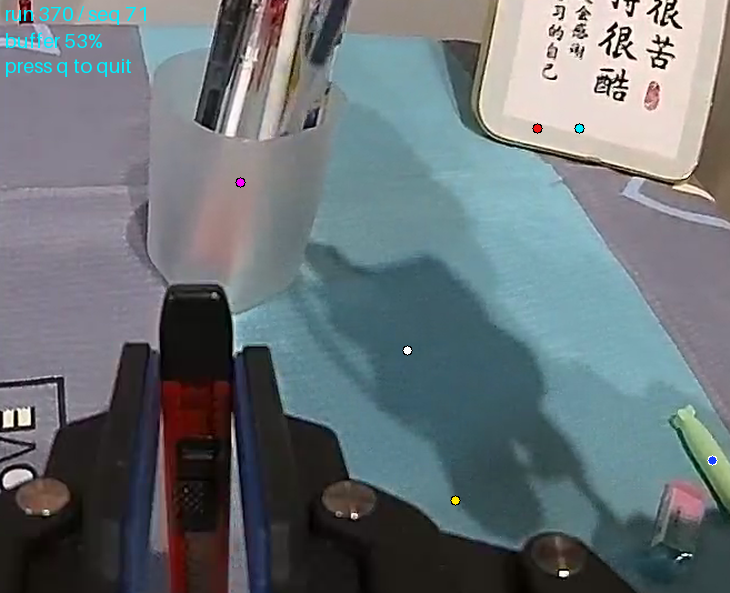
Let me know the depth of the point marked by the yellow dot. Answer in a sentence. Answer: From the lens, the point marked by the yellow dot is about 26.3 cm away.
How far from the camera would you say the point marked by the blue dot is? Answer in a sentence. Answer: The depth of the point marked by the blue dot is 29.7 cm.
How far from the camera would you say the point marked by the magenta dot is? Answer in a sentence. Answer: The range from the camera to the point marked by the magenta dot is 24.4 cm.
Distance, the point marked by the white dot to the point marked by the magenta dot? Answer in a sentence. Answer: Between the point marked by the white dot and the point marked by the magenta dot, the distance is 11.5 cm.
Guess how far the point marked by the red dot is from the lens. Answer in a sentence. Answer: Along the camera's viewing axis, the point marked by the red dot is 45.3 cm out.
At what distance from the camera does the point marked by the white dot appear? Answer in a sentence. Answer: The range from the camera to the point marked by the white dot is 31.2 cm.
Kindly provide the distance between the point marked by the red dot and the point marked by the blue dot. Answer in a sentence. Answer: The point marked by the red dot and the point marked by the blue dot are 25.4 cm apart.
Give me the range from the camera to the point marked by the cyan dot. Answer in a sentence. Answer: The depth of the point marked by the cyan dot is 45.6 cm.
